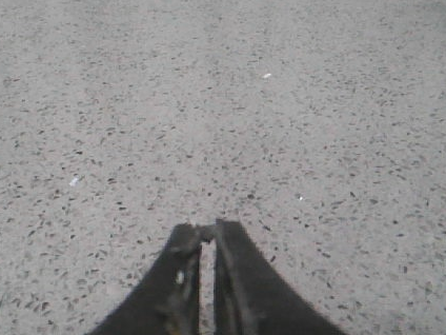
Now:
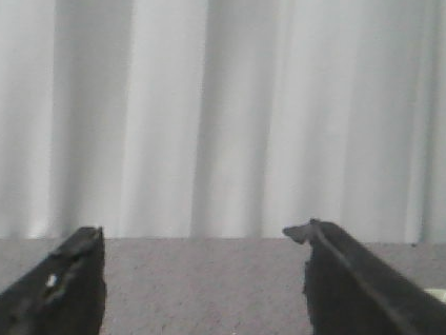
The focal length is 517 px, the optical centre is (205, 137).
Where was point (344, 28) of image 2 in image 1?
out of view
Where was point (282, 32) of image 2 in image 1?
out of view
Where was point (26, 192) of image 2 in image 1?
out of view
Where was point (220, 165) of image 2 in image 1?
out of view
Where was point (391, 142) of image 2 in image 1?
out of view
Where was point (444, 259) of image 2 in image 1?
out of view
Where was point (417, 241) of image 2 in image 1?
out of view
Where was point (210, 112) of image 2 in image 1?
out of view
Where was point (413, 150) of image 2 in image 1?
out of view
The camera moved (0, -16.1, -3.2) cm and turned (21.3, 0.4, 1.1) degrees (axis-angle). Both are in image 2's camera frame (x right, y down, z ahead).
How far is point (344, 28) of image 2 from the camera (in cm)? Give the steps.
In image 1: out of view, so can't triangulate
Depth ≈ 61.6 cm
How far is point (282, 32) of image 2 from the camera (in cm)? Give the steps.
In image 1: out of view, so can't triangulate
Depth ≈ 63.6 cm
